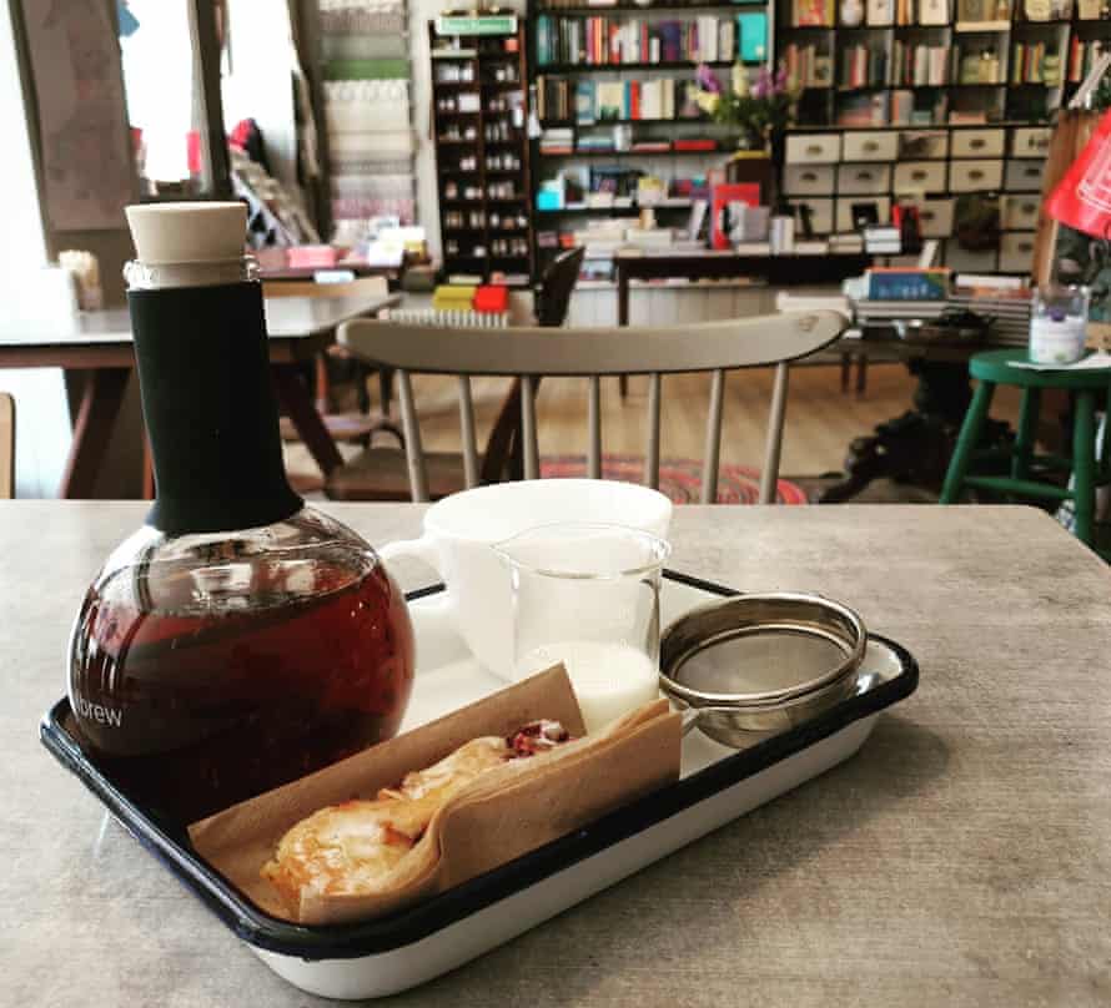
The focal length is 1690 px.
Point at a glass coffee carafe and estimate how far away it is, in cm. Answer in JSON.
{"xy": [229, 563], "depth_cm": 58.0}
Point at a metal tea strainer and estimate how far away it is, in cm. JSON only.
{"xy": [762, 664], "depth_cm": 65.8}
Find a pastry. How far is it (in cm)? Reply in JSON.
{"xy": [388, 823], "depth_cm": 52.6}
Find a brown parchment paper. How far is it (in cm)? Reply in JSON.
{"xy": [473, 811], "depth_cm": 51.7}
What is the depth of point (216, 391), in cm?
53.1
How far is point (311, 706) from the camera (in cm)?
57.0
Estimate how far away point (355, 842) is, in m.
0.52
